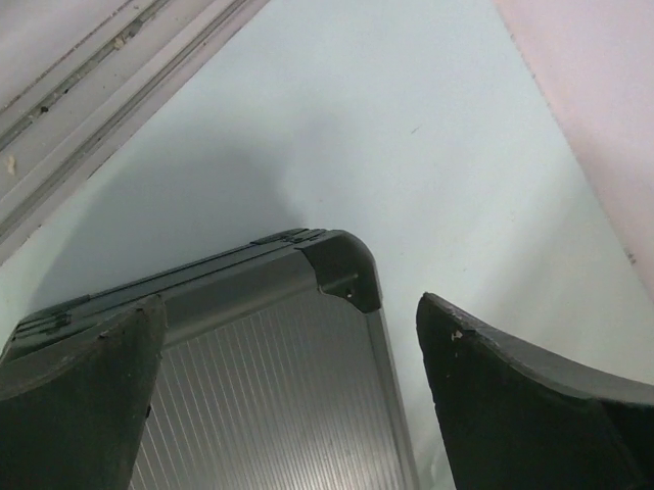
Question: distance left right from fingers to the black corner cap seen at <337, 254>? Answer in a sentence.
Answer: To be in line with the black corner cap seen at <337, 254>, the fingertips should slide 3cm to the right.

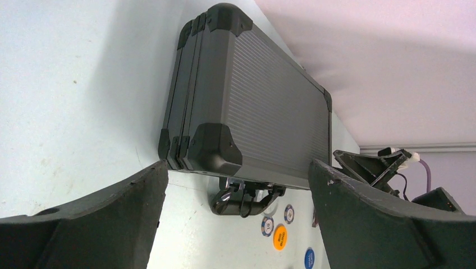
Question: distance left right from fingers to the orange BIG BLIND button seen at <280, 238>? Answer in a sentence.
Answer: To be in line with the orange BIG BLIND button seen at <280, 238>, the fingertips should slide 9cm to the right.

